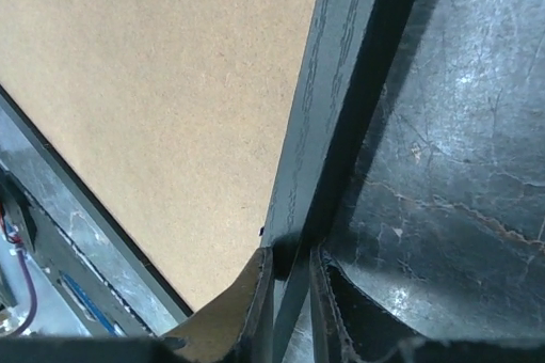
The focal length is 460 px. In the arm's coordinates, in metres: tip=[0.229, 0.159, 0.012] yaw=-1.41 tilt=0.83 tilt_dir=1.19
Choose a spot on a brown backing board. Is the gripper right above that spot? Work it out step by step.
Brown backing board: pixel (139, 41)
Where the gripper would land: (293, 254)
Gap right in the image ≈ -0.078 m
Gap up in the image ≈ 0.057 m
Image right, in the arm's axes = (cos(yaw), sin(yaw)) = (cos(-1.41), sin(-1.41)) = (0.160, -0.987)
Image up, in the arm's axes = (-sin(yaw), cos(yaw)) = (0.987, 0.160)
Move = gap right × image right + gap up × image up = -0.078 × (0.160, -0.987) + 0.057 × (0.987, 0.160) = (0.044, 0.086) m
New position = tip + move = (0.229, 0.159) + (0.044, 0.086) = (0.273, 0.245) m
Distance to move = √(0.044² + 0.086²) = 0.097 m
Lined up (within 0.02 m)? 0.097 ≥ 0.02, so no
